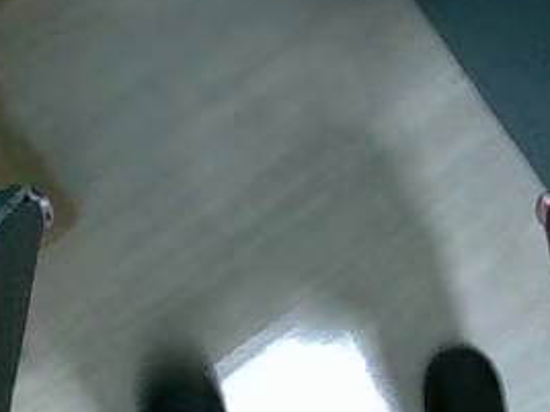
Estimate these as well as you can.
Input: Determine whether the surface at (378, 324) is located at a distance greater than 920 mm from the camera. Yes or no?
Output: No.
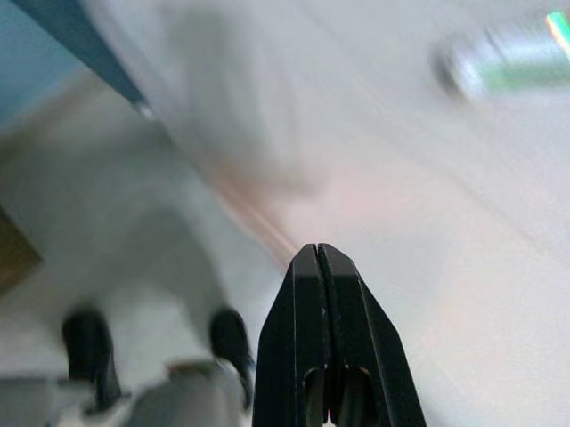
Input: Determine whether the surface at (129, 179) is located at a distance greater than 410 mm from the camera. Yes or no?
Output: Yes.
